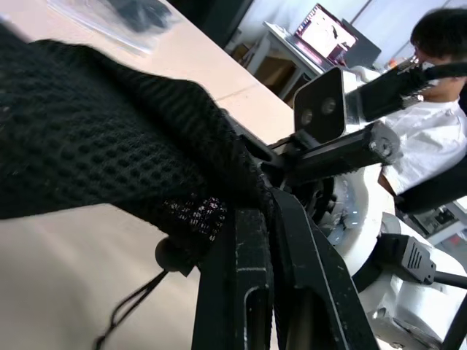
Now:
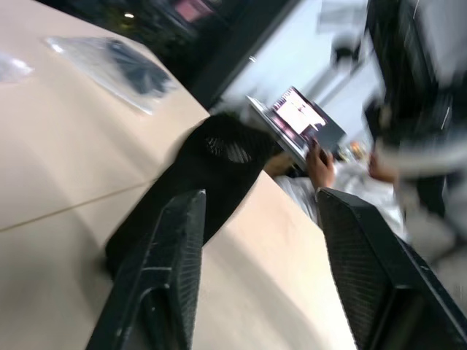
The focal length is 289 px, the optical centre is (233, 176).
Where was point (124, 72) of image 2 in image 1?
[115, 9]
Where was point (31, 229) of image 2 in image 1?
hidden
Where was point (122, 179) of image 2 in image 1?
hidden
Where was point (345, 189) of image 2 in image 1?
hidden
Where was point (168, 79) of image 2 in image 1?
[168, 12]
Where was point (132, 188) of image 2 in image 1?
hidden
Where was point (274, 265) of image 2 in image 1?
hidden
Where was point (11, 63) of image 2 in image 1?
out of view
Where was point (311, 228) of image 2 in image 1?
hidden
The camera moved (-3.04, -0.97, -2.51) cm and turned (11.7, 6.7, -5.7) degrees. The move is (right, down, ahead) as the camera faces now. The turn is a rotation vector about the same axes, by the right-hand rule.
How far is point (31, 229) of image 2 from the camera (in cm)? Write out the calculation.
Match in image 1: hidden, so can't triangulate
Estimated depth ≈ 21.1 cm
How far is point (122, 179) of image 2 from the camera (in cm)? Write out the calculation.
Match in image 1: hidden, so can't triangulate
Estimated depth ≈ 32.6 cm
